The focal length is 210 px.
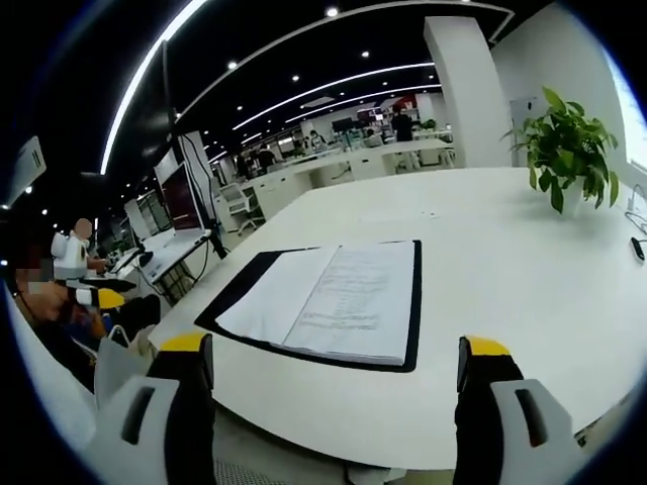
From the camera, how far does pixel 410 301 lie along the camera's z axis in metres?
0.31

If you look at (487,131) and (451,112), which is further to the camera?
(451,112)

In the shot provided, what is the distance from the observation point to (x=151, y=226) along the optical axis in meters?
4.14

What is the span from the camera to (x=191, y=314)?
18.13 inches

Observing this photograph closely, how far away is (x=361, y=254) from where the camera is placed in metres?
0.47

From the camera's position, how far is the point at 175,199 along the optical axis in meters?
0.63

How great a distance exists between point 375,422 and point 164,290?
6.244 ft

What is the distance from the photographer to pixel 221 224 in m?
3.68

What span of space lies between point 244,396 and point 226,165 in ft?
20.37

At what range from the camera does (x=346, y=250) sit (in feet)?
1.65

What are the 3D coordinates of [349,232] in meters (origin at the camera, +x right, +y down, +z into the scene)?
(0.050, -0.044, 0.607)

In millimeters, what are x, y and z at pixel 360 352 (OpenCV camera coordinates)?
(38, 137, 256)

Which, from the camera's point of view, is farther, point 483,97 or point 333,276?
point 483,97

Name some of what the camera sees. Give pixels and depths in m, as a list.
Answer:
- folder (324, 293): 0.390 m

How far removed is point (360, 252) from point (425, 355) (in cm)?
28.5

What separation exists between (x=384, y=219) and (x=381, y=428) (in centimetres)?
54.7

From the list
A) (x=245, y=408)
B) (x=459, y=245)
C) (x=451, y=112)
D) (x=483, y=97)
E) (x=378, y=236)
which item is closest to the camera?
(x=245, y=408)

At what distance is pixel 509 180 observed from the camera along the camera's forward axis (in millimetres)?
641
